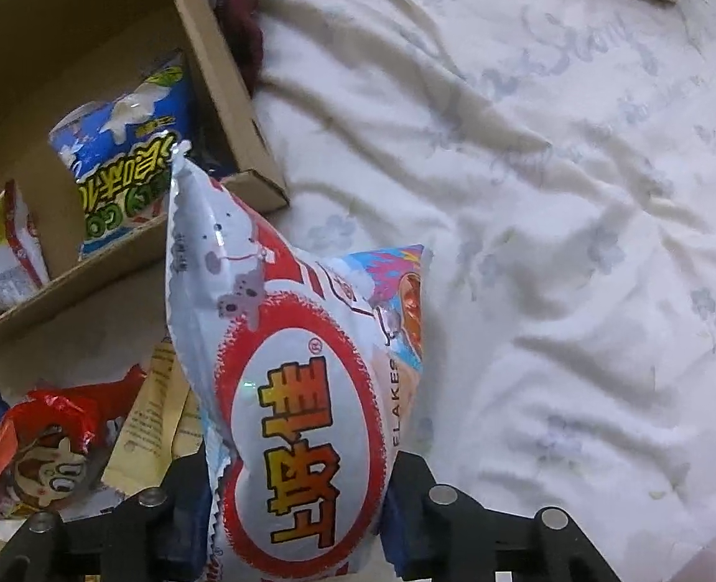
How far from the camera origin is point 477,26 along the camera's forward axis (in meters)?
0.192

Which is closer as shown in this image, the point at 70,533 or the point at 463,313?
the point at 70,533

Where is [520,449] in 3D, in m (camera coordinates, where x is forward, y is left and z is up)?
(0.146, -0.073, -0.066)

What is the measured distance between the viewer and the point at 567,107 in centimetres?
16.8

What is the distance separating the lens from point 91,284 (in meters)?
0.152

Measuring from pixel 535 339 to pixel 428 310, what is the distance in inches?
1.98

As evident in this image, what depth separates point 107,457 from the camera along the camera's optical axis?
0.461 feet

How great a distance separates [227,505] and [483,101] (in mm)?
194

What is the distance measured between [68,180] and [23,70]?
98 mm

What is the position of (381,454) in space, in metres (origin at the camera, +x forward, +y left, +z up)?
(0.080, -0.006, -0.036)

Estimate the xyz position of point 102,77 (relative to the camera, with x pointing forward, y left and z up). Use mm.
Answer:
(189, 164, 153)

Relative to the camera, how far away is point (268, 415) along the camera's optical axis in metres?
0.068

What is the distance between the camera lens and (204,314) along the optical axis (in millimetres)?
69

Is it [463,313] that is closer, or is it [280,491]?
[280,491]

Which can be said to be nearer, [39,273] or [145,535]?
[145,535]

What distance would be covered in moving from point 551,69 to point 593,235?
11.0cm

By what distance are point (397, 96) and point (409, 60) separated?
23 mm

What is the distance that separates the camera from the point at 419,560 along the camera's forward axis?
0.202 feet

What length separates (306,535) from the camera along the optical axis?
0.071 metres

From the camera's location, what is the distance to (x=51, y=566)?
0.040 metres

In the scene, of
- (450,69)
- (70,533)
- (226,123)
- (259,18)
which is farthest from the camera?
(259,18)

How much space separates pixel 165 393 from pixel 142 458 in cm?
3.3

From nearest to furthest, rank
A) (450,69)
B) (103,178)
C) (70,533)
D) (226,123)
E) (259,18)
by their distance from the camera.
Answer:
(70,533)
(226,123)
(103,178)
(450,69)
(259,18)
